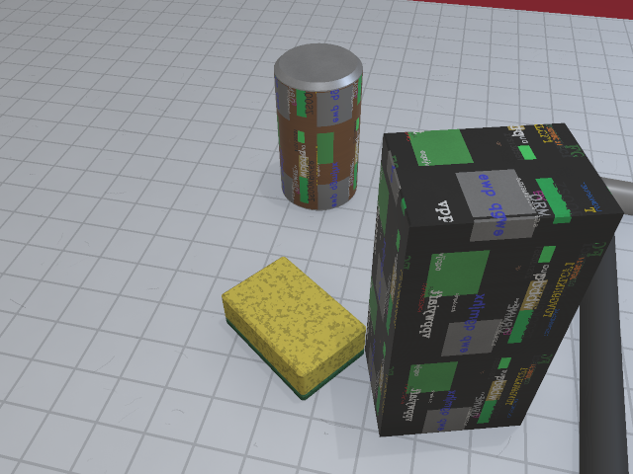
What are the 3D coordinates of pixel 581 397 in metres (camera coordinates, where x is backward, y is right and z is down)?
(-0.360, 0.161, 0.098)

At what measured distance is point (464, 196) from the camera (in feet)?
0.800

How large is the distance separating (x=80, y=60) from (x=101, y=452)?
49.3 centimetres

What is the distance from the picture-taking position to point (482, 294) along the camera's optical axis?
0.875 feet

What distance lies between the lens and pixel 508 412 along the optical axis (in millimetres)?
349

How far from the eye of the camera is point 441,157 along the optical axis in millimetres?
262

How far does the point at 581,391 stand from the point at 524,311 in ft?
0.399

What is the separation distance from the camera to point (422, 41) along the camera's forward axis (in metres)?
0.711

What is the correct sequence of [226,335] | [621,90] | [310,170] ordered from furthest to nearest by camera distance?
[621,90]
[310,170]
[226,335]

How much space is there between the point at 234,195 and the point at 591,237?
0.331 m

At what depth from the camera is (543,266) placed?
25.6 centimetres

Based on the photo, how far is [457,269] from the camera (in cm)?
25.3

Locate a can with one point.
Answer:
[318,123]

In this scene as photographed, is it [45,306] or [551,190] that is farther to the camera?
[45,306]

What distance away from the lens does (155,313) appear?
1.399ft

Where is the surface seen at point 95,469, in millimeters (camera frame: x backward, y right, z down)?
(-346, -129, 136)

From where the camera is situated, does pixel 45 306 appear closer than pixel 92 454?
No

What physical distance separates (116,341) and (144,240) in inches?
3.85
